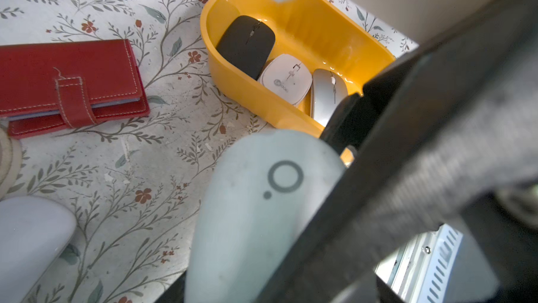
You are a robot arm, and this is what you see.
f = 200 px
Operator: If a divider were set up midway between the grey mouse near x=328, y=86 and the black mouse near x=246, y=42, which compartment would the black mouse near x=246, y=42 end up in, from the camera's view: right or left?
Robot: left
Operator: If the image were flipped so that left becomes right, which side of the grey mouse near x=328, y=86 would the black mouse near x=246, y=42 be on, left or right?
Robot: right
